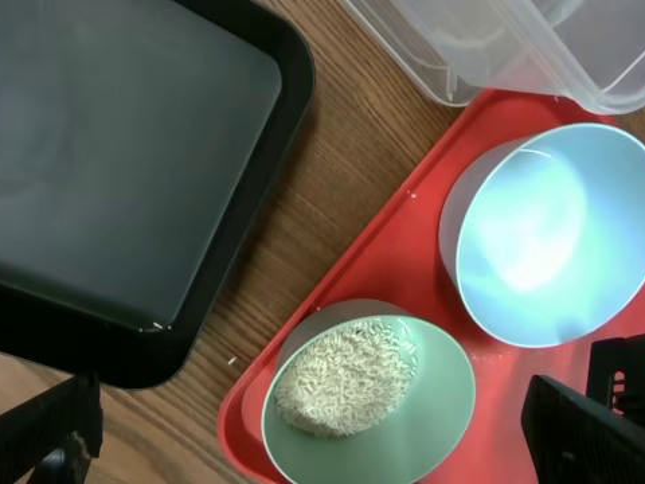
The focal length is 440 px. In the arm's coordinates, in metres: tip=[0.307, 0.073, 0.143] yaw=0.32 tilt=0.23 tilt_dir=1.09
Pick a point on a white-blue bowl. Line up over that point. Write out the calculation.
White-blue bowl: at (558, 210)
Spot straight below the gripper: (267, 224)
Offset right in the image: about 0.176 m
Offset up in the image: about 0.005 m
Image right, in the arm's axes = (cos(yaw), sin(yaw)) = (cos(0.32), sin(0.32)) = (0.949, 0.315)
Image up, in the arm's axes = (-sin(yaw), cos(yaw)) = (-0.315, 0.949)
Move = offset right * image right + offset up * image up = 0.176 * (0.949, 0.315) + 0.005 * (-0.315, 0.949) = (0.165, 0.060) m
Target = tip + move = (0.307, 0.073) + (0.165, 0.060) = (0.472, 0.133) m
Distance to move = sqrt(0.165^2 + 0.060^2) = 0.176 m
Lined up to begin with (within 0.02 m)? 0.176 >= 0.02, so no
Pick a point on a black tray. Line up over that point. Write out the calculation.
Black tray: at (65, 331)
Spot straight below the gripper: (267, 224)
Offset right in the image: about -0.106 m
Offset up in the image: about -0.050 m
Image right, in the arm's axes = (cos(yaw), sin(yaw)) = (cos(0.32), sin(0.32)) = (0.949, 0.315)
Image up, in the arm's axes = (-sin(yaw), cos(yaw)) = (-0.315, 0.949)
Move = offset right * image right + offset up * image up = -0.106 * (0.949, 0.315) + (-0.050) * (-0.315, 0.949) = (-0.085, -0.081) m
Target = tip + move = (0.307, 0.073) + (-0.085, -0.081) = (0.222, -0.008) m
Distance to move = sqrt((-0.085)^2 + (-0.081)^2) = 0.117 m
Lined up to begin with (within 0.02 m)? 0.117 >= 0.02, so no
